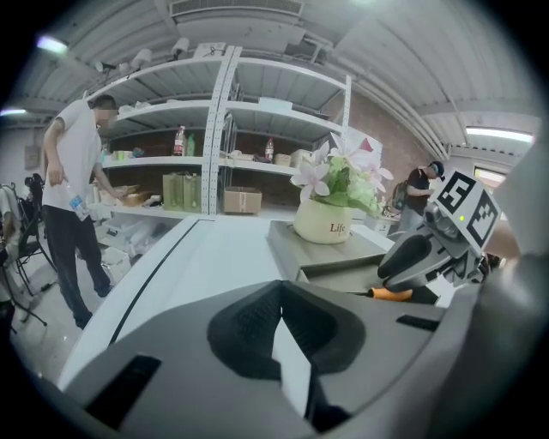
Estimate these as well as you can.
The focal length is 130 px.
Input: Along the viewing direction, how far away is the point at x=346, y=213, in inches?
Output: 9.3
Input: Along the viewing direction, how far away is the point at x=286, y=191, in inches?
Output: 64.4
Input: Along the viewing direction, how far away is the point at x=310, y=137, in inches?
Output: 47.8
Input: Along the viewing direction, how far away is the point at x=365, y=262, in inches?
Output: 9.8
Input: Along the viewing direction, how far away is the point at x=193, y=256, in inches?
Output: 8.8
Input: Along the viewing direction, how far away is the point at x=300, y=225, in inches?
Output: 10.2
